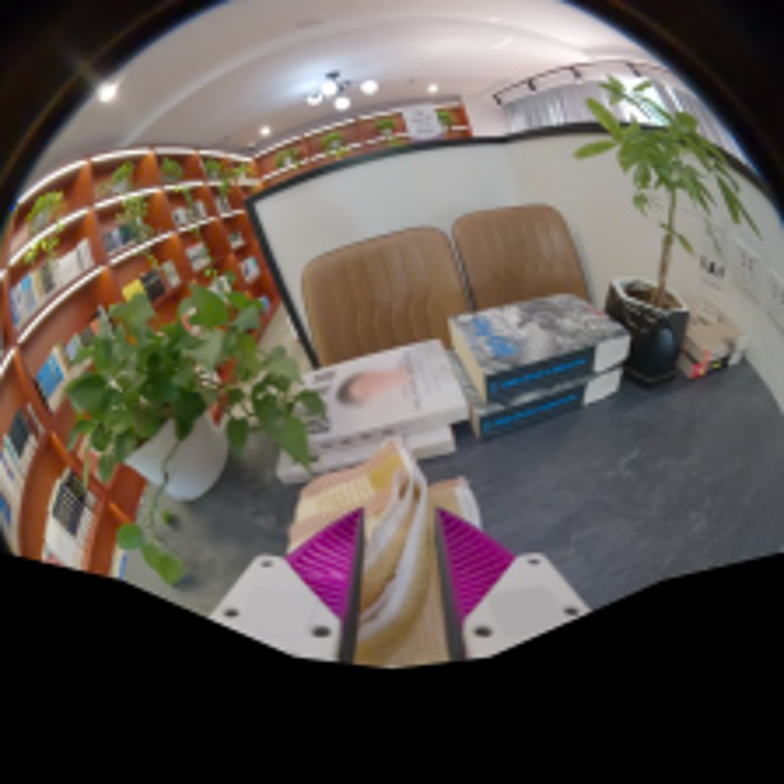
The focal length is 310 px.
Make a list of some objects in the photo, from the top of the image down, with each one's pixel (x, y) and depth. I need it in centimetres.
1. green leafy potted plant: [334, 141], 319.6 cm
2. green leafy potted plant: [292, 155], 323.8 cm
3. brown wooden chair: [509, 253], 81.2 cm
4. brown wooden chair: [397, 288], 75.4 cm
5. thick gray book: [509, 351], 31.0 cm
6. white book: [407, 390], 36.5 cm
7. white book: [428, 442], 33.0 cm
8. white plant pot: [201, 460], 36.9 cm

